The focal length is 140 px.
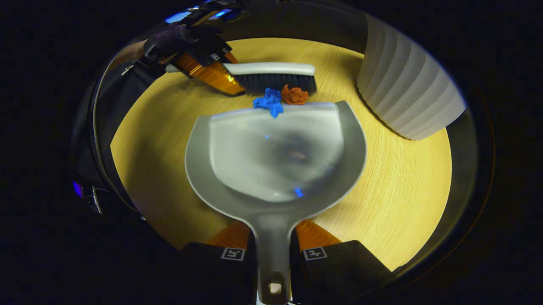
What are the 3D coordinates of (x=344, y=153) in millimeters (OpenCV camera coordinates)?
(84, -3, 140)

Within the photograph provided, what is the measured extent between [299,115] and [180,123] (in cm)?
20.9

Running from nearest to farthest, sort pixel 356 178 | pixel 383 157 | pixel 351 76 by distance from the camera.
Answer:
pixel 356 178
pixel 383 157
pixel 351 76

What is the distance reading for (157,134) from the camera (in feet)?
0.688

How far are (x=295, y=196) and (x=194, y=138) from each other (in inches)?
5.77

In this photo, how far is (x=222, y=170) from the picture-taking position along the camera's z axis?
162 mm

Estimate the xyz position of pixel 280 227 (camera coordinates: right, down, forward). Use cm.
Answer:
(0.7, 7.0, 10.1)

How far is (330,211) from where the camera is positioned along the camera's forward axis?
12.7cm

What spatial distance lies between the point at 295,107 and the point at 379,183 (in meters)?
0.153

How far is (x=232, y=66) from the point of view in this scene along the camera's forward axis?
14.0 cm

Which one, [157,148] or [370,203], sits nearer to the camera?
[370,203]

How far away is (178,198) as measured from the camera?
0.160m

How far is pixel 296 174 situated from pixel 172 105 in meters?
0.317

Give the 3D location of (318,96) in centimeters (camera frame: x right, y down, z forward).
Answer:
(7.1, -10.3, 18.0)

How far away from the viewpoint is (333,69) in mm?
201

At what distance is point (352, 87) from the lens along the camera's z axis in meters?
0.180

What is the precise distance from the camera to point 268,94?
15.9 centimetres

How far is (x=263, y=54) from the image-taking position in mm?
248

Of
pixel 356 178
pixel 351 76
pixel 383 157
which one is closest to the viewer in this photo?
pixel 356 178

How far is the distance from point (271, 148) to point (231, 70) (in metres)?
0.134

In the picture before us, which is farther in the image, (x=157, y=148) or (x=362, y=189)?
(x=157, y=148)

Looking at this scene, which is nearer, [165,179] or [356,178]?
[356,178]

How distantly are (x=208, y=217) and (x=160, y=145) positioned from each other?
18.5 centimetres
